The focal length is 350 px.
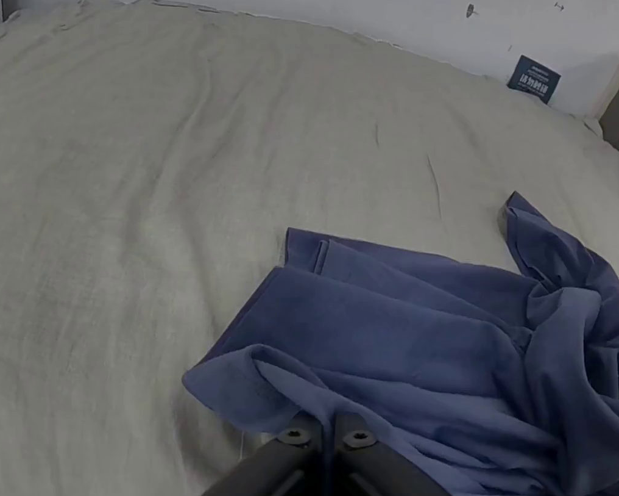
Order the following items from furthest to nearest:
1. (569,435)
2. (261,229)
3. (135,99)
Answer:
(135,99) > (261,229) > (569,435)

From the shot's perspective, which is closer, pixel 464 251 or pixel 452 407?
pixel 452 407

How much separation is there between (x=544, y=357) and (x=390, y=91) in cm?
47.1

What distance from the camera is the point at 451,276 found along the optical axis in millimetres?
265

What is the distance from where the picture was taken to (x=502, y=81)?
3.100 ft

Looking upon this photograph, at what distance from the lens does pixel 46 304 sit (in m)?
0.185

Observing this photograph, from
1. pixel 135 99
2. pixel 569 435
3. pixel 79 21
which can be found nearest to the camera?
pixel 569 435

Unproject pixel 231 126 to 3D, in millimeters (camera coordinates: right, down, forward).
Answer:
(-82, -126, 343)

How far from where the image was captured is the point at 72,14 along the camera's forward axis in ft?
2.115

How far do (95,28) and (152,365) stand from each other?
2.445ft

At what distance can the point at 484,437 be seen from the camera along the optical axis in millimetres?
168

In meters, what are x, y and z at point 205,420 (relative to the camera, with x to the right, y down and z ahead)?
(-0.057, 0.092, 0.166)

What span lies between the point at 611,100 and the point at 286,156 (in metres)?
1.207

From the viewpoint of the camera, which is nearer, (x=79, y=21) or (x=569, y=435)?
(x=569, y=435)

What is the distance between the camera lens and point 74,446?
5.42 inches

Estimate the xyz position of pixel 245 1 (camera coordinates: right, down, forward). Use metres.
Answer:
(-0.203, -0.734, 0.862)

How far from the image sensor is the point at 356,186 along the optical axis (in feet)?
1.056

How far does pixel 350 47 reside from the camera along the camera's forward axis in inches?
27.30

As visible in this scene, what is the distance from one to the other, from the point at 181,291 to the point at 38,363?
0.344 feet

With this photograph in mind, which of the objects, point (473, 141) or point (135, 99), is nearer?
point (135, 99)

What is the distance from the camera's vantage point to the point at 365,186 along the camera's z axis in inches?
12.79

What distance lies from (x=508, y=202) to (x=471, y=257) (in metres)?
0.124

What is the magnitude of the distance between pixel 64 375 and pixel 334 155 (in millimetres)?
303
